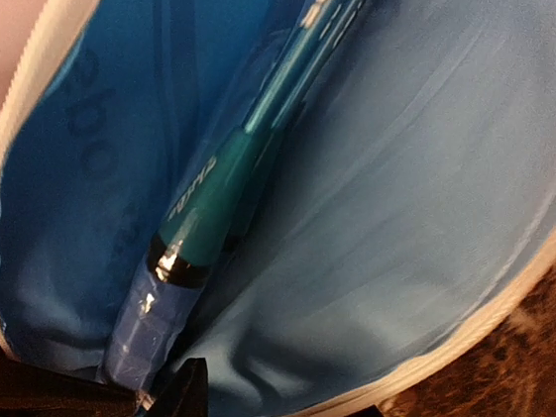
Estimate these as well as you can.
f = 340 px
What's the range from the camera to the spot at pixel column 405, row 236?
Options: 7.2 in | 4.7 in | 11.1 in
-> 4.7 in
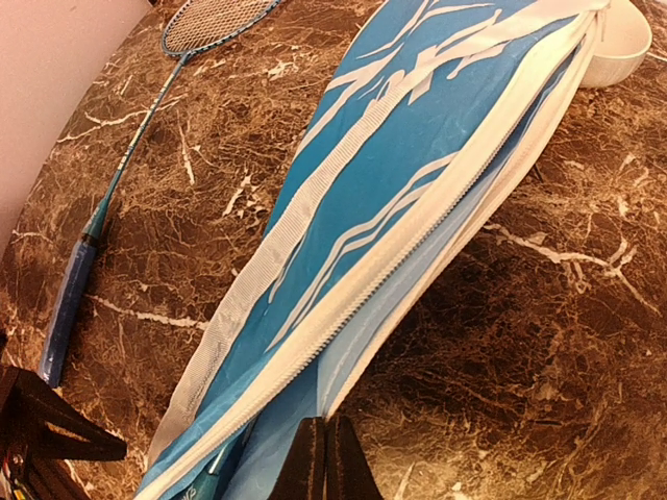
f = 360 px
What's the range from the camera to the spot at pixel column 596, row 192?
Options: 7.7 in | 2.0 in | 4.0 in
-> 7.7 in
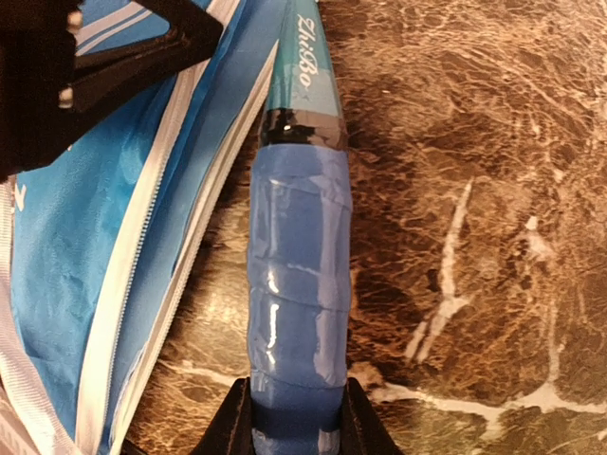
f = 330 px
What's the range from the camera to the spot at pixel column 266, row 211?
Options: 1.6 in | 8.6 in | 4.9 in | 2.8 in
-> 2.8 in
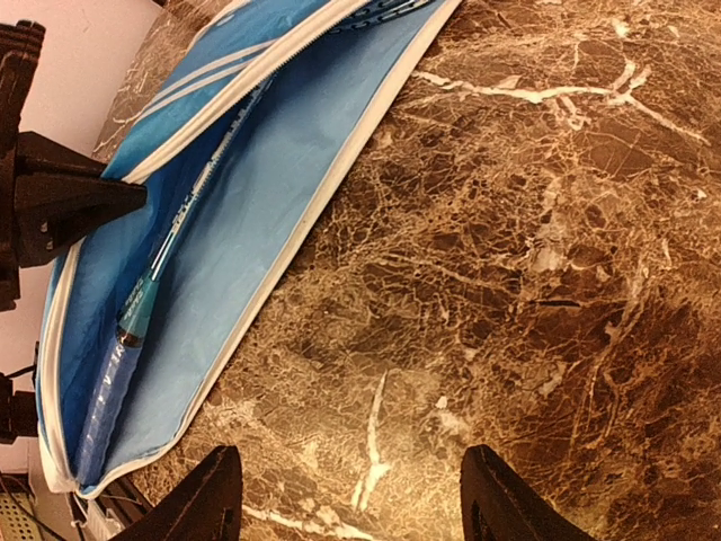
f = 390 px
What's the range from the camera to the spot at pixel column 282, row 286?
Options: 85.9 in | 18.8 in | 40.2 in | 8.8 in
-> 8.8 in
